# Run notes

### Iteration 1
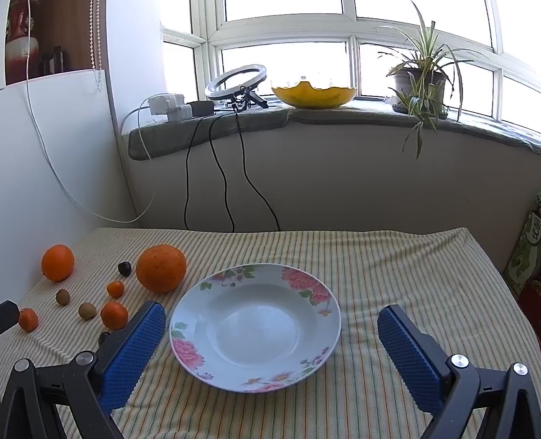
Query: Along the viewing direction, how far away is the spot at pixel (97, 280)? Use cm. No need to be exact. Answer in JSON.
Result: {"answer_cm": 36}
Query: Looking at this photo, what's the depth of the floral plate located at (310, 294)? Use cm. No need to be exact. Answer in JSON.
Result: {"answer_cm": 28}
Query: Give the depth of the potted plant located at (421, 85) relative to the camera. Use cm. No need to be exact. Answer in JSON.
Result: {"answer_cm": 35}
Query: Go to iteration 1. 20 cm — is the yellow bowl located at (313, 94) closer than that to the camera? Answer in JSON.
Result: {"answer": false}
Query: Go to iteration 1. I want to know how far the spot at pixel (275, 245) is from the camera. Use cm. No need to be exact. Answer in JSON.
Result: {"answer_cm": 42}

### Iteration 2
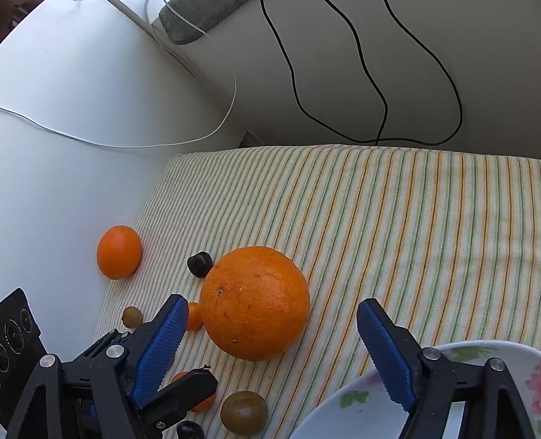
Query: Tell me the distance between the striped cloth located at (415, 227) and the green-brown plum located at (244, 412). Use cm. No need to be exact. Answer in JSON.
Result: {"answer_cm": 16}
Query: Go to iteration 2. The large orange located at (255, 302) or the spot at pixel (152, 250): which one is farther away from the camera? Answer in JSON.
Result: {"answer": "spot at pixel (152, 250)"}

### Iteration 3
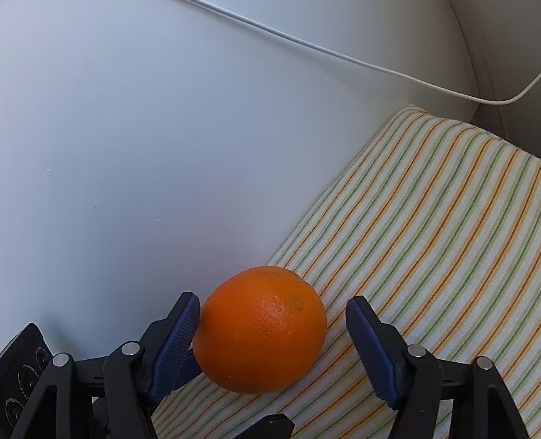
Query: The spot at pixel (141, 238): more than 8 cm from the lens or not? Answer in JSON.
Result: {"answer": true}
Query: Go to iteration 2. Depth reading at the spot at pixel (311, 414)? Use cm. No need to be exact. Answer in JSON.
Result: {"answer_cm": 10}
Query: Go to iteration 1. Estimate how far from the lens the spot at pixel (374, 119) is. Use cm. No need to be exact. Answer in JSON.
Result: {"answer_cm": 47}
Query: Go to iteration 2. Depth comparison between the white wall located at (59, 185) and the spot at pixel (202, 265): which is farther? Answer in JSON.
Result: {"answer": "white wall located at (59, 185)"}
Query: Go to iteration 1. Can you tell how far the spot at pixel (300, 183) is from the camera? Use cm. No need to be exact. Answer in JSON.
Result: {"answer_cm": 56}
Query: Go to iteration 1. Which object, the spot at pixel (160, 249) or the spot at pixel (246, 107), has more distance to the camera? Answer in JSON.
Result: {"answer": "spot at pixel (246, 107)"}
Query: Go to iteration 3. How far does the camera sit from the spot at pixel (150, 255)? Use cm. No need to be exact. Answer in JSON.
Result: {"answer_cm": 12}
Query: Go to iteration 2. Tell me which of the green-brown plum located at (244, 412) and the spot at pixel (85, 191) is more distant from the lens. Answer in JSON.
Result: {"answer": "spot at pixel (85, 191)"}
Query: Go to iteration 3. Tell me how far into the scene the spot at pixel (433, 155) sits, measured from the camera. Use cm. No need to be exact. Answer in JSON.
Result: {"answer_cm": 11}
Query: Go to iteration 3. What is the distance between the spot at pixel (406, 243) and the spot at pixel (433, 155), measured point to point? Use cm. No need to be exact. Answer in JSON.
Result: {"answer_cm": 5}
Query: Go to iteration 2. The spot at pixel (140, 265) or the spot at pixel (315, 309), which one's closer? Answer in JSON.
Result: {"answer": "spot at pixel (315, 309)"}
